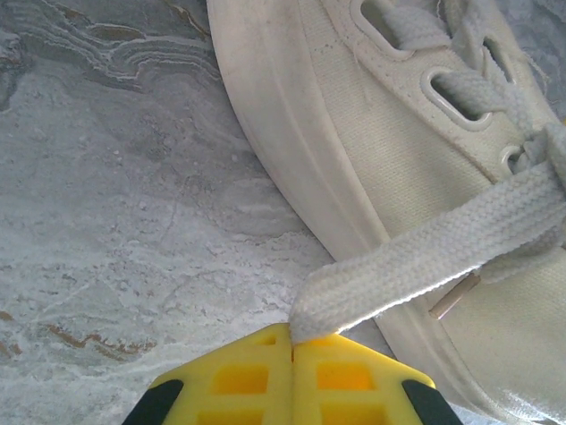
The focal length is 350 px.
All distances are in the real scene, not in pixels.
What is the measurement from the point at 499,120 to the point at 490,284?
0.048 meters

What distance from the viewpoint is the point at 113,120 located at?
4.64 inches

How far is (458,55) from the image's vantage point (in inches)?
4.10

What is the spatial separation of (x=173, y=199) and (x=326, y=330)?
0.073 metres

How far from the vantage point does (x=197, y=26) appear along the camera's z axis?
12.9 cm

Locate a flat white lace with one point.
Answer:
[426,252]

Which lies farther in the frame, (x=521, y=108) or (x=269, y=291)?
(x=269, y=291)

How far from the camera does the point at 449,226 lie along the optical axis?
0.085m

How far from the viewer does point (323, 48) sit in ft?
0.337

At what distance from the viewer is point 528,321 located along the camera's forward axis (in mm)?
101

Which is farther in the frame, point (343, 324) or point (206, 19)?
point (206, 19)

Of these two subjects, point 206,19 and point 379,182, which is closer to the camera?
point 379,182

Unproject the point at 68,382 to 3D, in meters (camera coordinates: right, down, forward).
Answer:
(-0.069, 0.055, 0.113)

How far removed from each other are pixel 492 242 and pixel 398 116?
1.75 inches

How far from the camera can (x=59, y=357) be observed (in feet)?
0.366

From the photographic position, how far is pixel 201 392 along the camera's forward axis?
2.39 inches

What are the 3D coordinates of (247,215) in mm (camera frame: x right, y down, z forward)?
(-14, 1, 137)

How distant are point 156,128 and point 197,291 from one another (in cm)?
6.0
